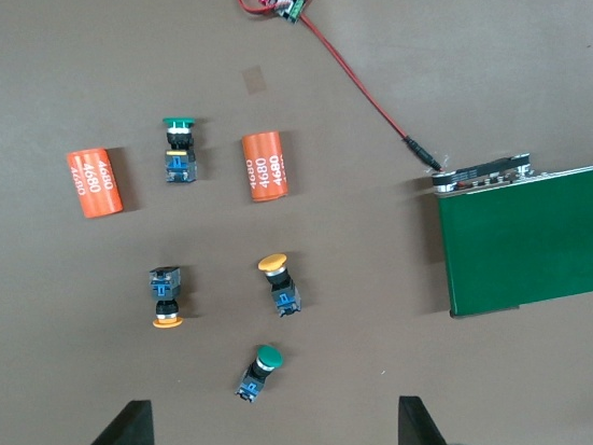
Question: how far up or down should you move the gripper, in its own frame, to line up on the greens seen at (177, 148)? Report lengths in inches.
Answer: 6.1 in up

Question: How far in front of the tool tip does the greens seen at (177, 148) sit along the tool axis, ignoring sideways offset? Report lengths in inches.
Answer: 14.1 in

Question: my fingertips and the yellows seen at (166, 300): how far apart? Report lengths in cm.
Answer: 42.4 cm

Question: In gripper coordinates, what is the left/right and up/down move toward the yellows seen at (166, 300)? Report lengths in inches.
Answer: 6.8 in left, then 1.5 in down

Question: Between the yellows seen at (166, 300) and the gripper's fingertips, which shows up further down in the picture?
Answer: the gripper's fingertips

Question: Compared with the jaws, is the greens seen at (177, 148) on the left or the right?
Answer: left

